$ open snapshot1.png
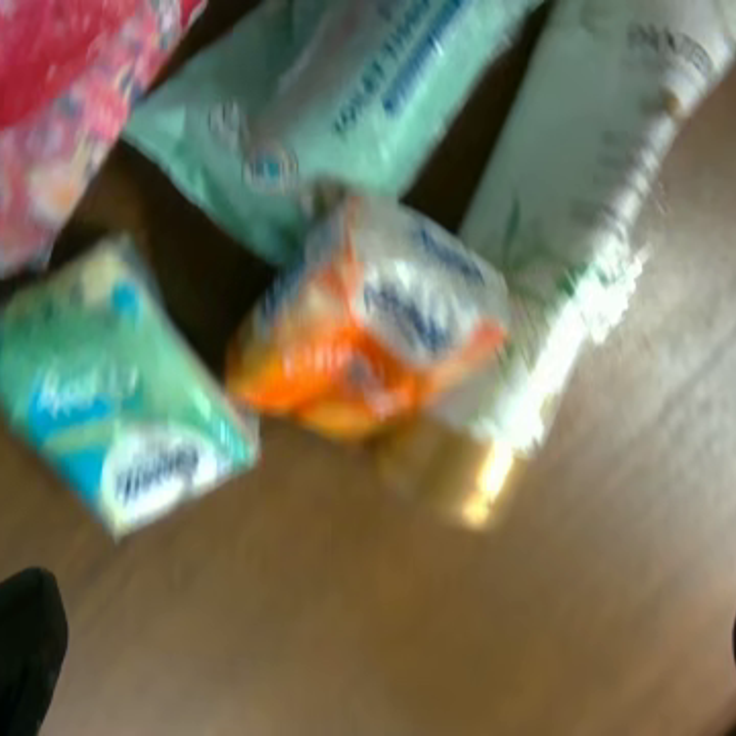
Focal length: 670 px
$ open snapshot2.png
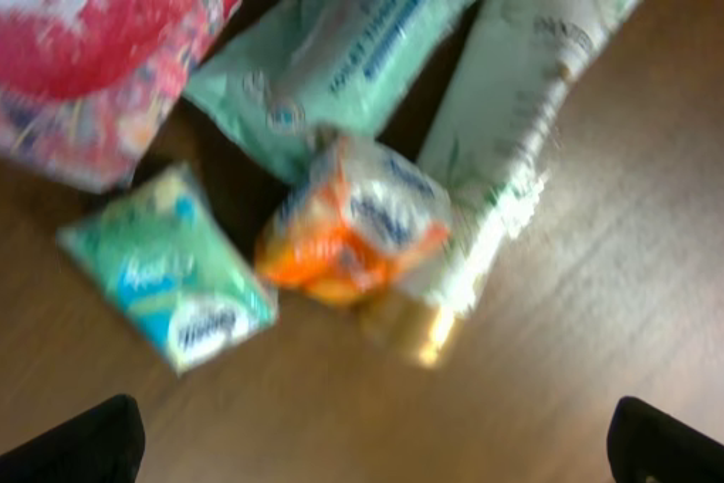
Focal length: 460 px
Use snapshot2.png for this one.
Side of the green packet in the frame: left.
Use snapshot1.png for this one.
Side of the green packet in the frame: left.
